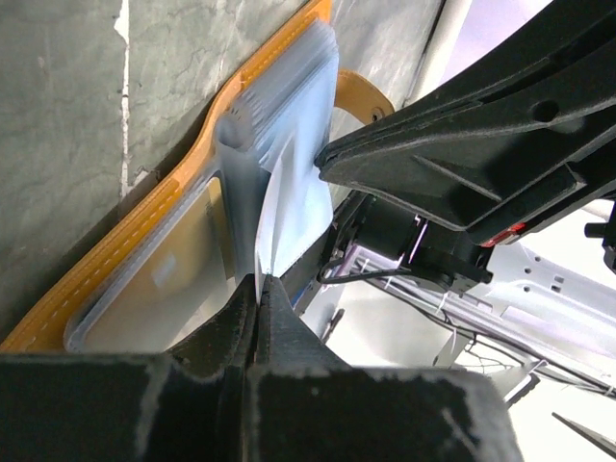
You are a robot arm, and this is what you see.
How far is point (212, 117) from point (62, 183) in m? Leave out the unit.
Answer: 0.046
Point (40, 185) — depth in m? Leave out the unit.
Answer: 0.075
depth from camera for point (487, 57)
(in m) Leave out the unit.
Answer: 0.166
